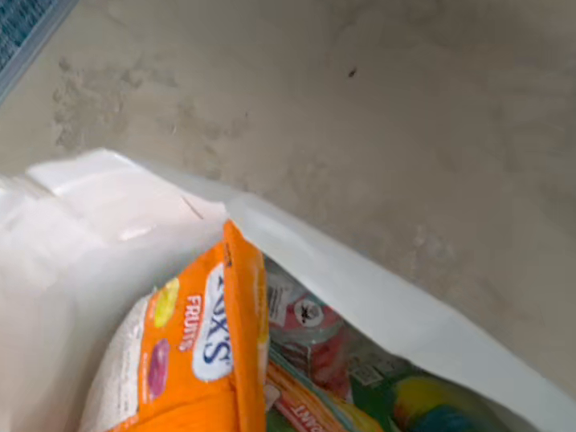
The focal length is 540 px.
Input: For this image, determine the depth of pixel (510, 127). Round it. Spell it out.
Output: Forty-two centimetres
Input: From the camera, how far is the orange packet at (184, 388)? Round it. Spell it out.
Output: Sixteen centimetres
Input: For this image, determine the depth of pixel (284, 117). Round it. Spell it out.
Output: Forty-five centimetres
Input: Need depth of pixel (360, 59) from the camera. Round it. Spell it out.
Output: Forty-five centimetres
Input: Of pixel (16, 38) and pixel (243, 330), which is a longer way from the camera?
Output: Pixel (16, 38)
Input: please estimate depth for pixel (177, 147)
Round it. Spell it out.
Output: Forty-six centimetres
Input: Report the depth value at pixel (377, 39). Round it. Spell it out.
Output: Forty-six centimetres
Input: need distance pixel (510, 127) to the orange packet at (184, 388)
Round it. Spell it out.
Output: Thirty-three centimetres
